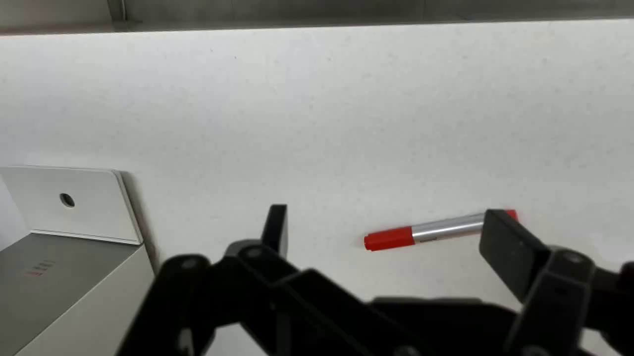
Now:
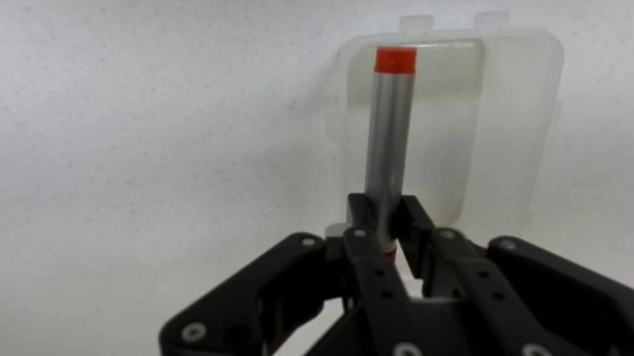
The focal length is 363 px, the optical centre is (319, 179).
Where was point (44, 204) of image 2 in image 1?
hidden
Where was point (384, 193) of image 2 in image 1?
moved
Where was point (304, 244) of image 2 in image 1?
on the gripper
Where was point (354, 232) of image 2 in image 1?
on the gripper
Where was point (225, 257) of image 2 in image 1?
out of view
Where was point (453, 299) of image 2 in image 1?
on the gripper
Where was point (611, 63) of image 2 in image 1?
out of view
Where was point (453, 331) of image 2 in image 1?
on the gripper
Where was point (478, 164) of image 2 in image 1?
out of view
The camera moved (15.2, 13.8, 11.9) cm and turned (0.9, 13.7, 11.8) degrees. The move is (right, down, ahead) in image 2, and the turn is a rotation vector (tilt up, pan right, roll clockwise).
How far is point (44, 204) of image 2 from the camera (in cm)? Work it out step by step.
In image 1: hidden, so can't triangulate
Depth by eye ≈ 30.4 cm
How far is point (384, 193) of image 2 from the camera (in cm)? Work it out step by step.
In image 1: it moved, so can't triangulate
Depth by eye ≈ 16.0 cm
